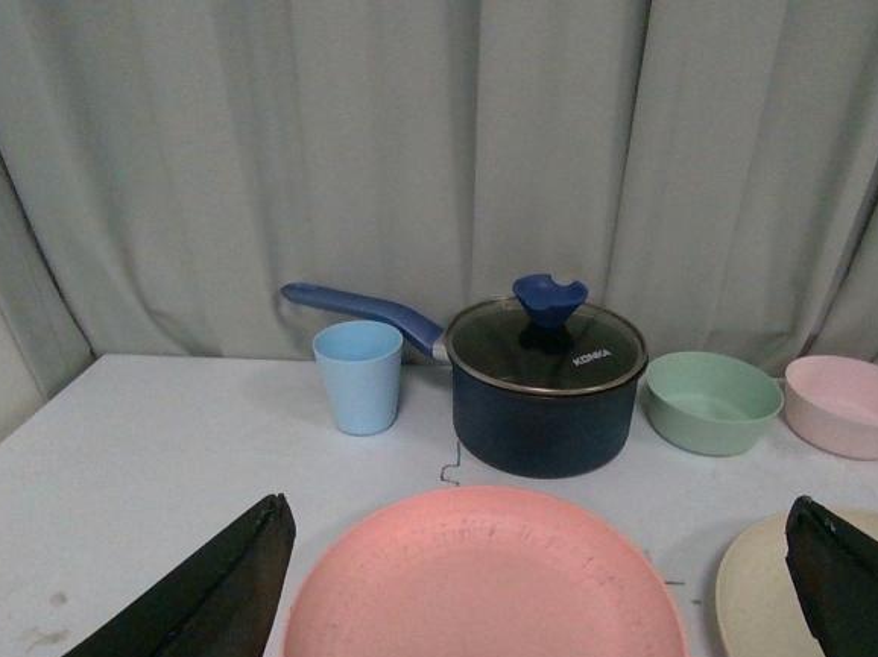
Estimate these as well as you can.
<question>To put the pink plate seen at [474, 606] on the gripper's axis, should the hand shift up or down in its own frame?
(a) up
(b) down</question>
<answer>b</answer>
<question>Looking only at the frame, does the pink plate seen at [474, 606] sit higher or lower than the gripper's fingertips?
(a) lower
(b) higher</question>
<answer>a</answer>
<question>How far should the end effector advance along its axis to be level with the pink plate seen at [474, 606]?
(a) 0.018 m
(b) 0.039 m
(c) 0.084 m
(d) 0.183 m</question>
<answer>d</answer>
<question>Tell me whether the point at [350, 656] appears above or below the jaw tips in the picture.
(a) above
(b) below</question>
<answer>b</answer>
